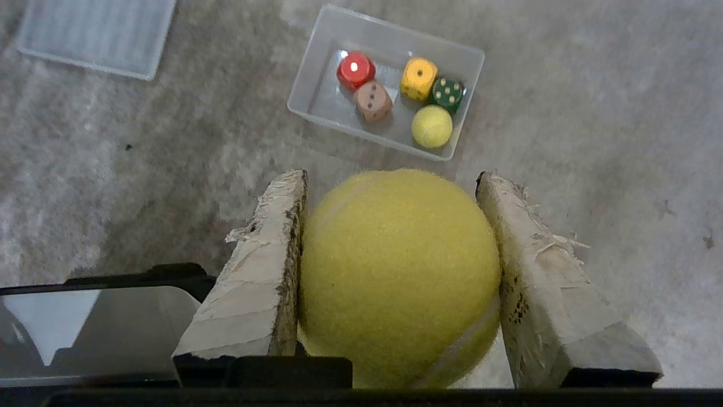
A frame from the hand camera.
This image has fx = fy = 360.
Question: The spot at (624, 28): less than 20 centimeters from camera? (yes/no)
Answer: No.

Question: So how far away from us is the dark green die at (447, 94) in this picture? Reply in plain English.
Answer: It's 56.1 centimeters away.

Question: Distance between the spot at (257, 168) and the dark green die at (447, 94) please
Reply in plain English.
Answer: That's roughly 34.0 centimeters.

